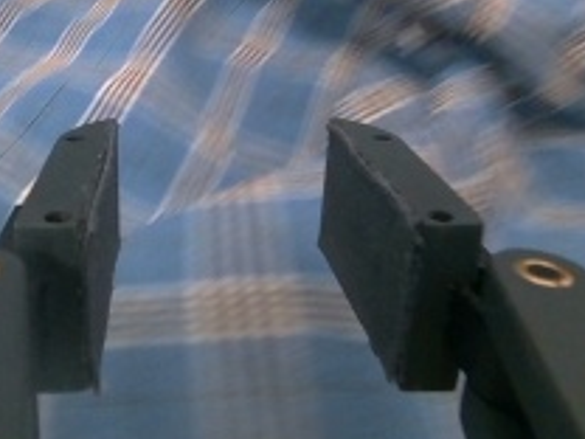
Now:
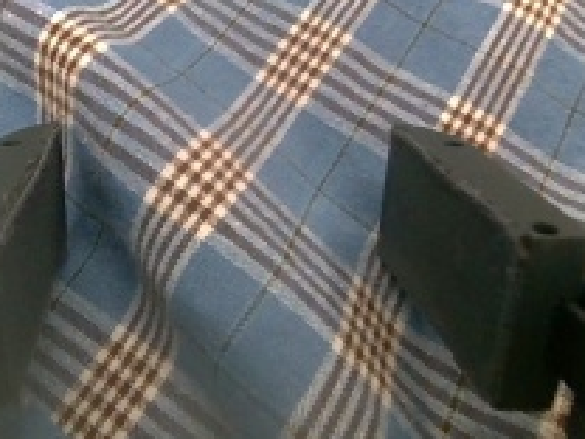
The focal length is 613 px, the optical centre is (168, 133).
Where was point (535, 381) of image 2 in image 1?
on the gripper
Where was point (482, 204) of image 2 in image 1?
on the gripper
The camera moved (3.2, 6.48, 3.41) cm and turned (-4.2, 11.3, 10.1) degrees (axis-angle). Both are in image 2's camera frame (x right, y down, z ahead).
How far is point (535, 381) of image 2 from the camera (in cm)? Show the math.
In image 1: it moves with the camera, so can't triangulate
Estimated depth: about 6.8 cm
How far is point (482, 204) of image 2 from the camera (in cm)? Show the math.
In image 1: it moves with the camera, so can't triangulate
Estimated depth: about 7.1 cm
